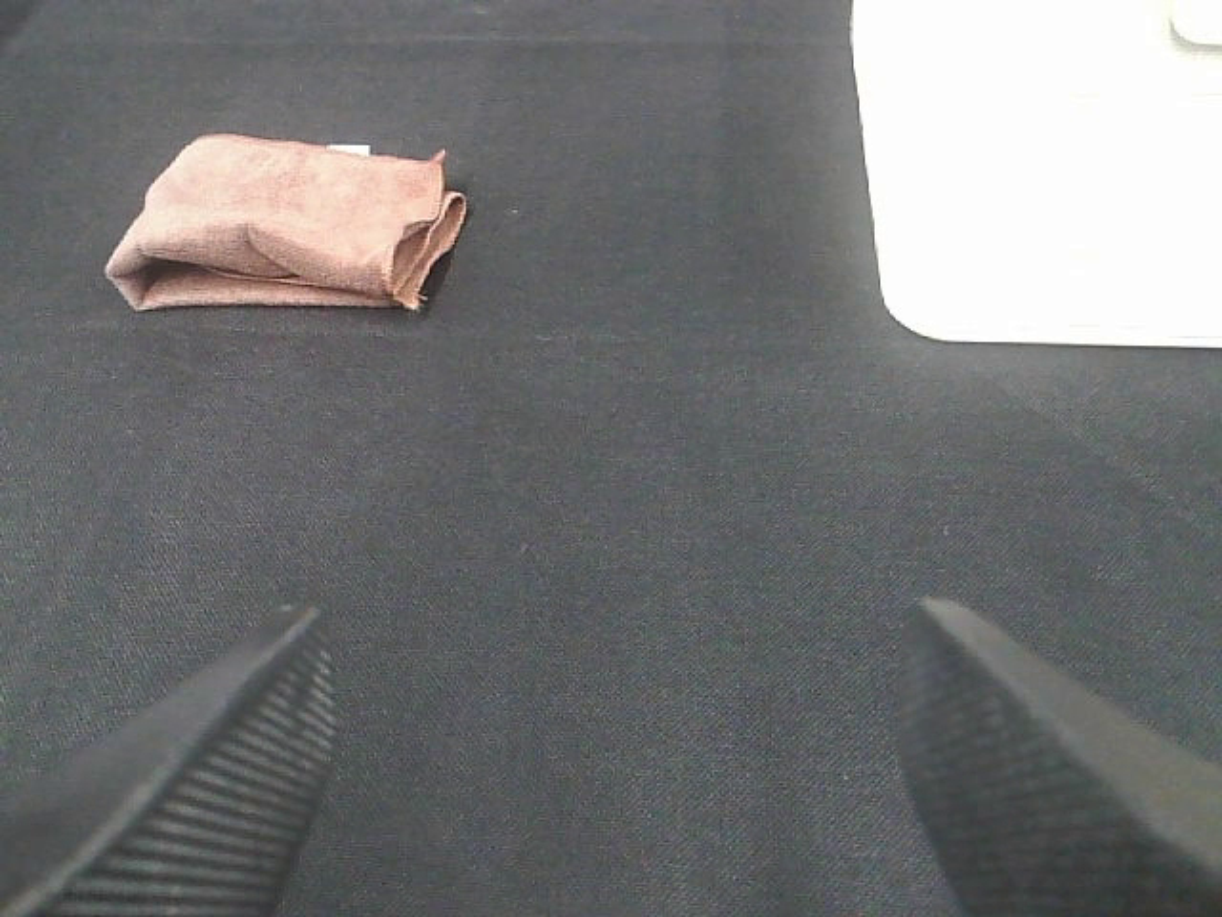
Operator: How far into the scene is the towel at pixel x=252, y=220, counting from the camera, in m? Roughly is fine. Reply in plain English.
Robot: It's 0.49 m away.
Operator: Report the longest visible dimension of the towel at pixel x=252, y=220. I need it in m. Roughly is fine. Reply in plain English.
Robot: It comes to about 0.17 m.
